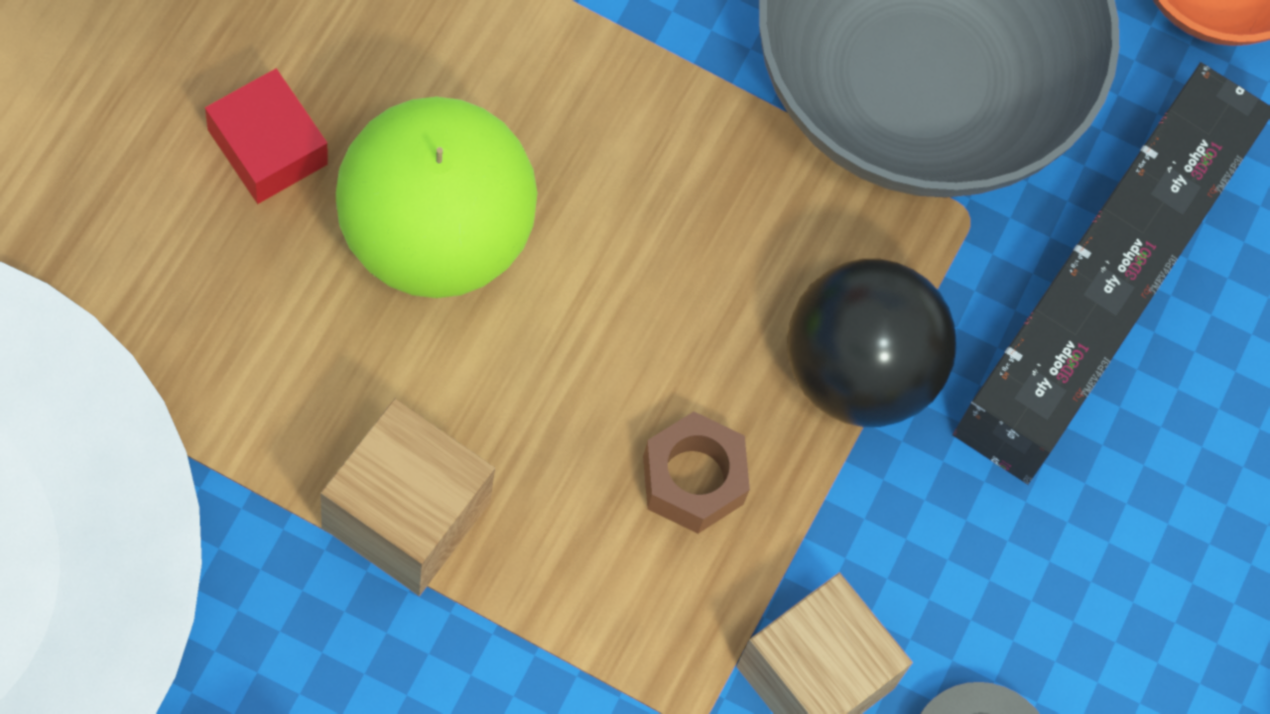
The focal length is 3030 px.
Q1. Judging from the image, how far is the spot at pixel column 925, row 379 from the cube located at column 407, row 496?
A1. approx. 20.5 cm

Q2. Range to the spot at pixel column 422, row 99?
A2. approx. 118.9 cm

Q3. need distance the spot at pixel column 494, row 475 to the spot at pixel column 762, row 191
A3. approx. 16.6 cm

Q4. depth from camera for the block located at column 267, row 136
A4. approx. 121.5 cm

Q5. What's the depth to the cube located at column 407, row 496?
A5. approx. 114.3 cm

